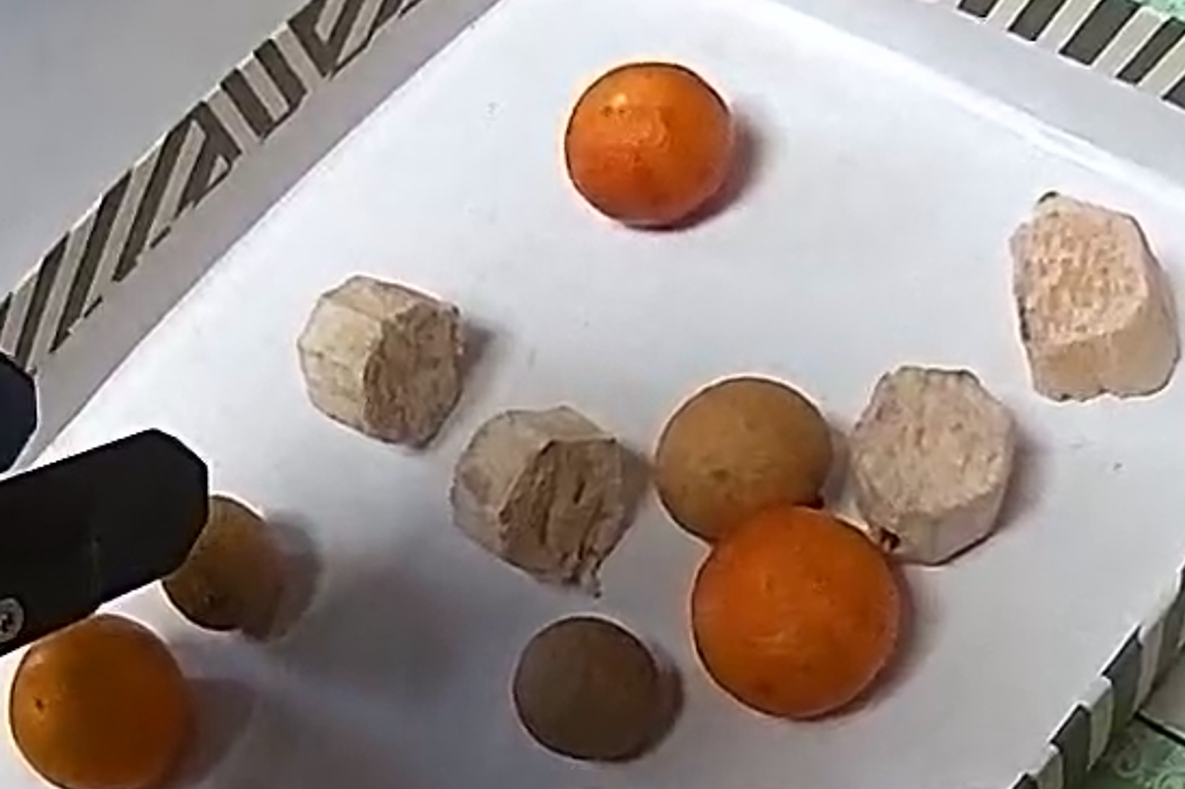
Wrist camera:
The real-world width of the small brown round fruit at [593, 690] is close to 2.5 centimeters.
The real-world width of the orange at [799, 604] is close to 3.1 centimeters.
